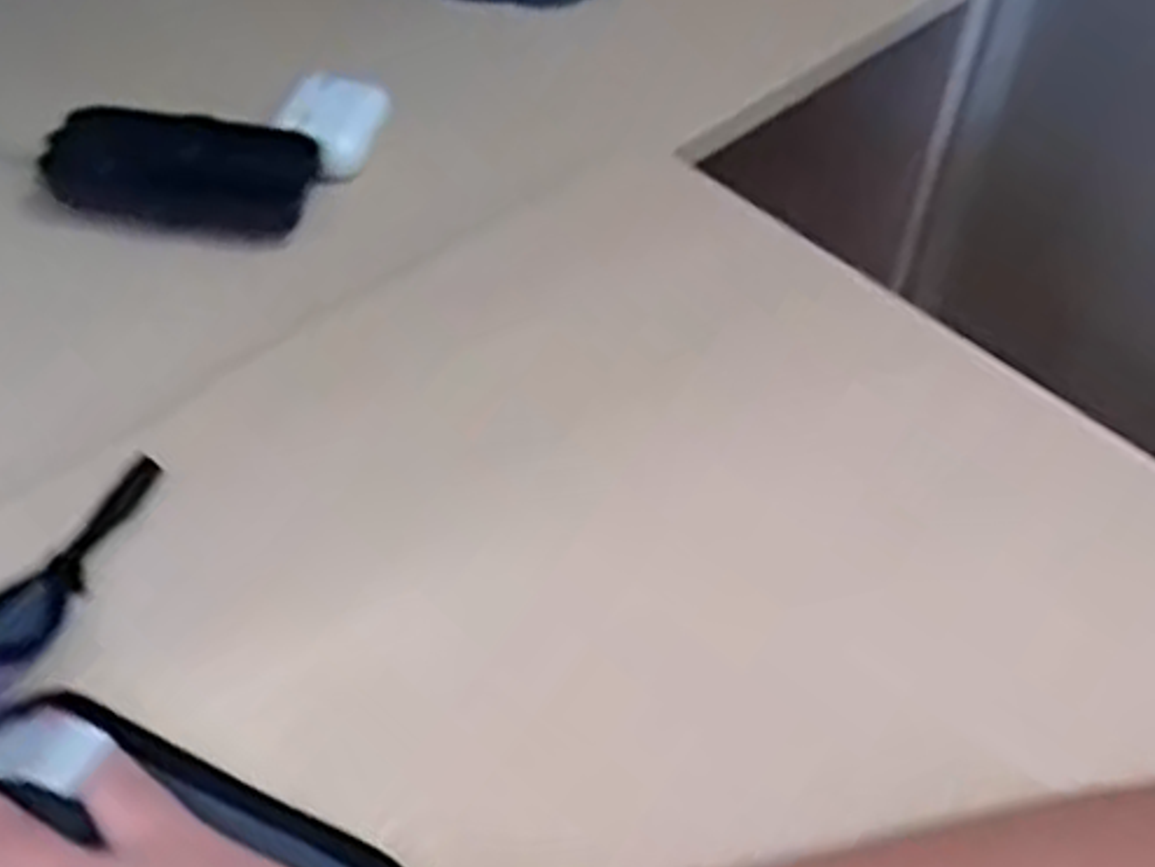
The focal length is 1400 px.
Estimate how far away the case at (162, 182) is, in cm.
58.4
